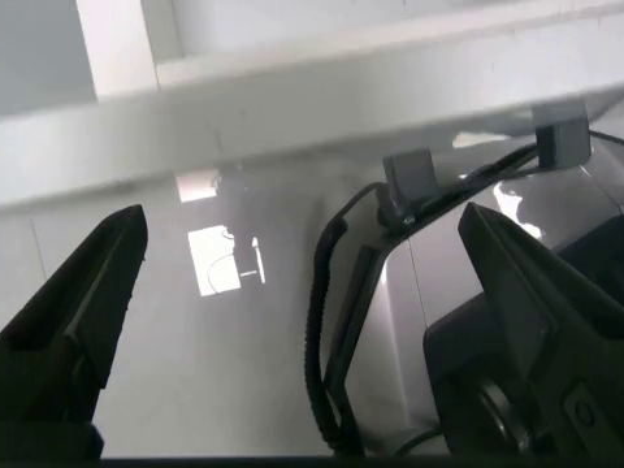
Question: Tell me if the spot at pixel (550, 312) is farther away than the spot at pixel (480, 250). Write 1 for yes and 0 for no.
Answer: 0

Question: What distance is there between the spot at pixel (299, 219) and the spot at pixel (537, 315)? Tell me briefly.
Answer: The distance is about 0.655 m.

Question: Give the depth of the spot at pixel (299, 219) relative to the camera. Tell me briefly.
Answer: 0.741 m or so.

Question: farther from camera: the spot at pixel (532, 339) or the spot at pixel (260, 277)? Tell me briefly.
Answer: The spot at pixel (260, 277) is more distant.

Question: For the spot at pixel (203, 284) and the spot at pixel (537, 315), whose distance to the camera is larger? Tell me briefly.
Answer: The more distant is the spot at pixel (203, 284).

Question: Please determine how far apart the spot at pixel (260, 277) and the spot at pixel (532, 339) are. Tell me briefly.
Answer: Estimated: 0.652 m.

